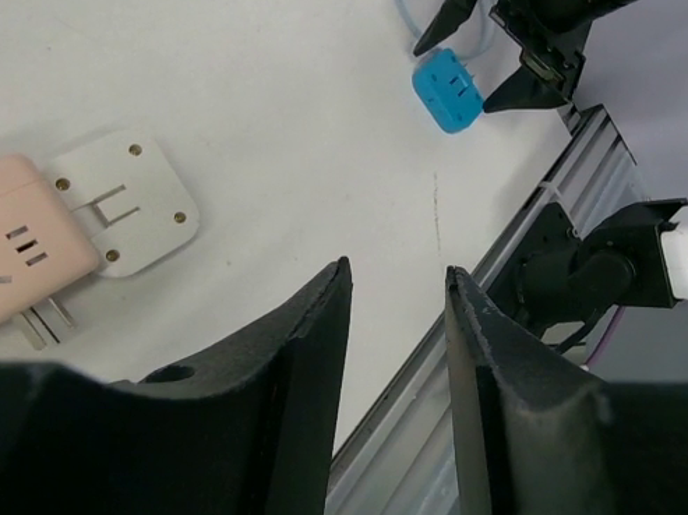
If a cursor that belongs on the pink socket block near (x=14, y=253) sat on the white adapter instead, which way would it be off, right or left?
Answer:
right
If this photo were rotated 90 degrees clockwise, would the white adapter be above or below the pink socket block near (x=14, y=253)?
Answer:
below
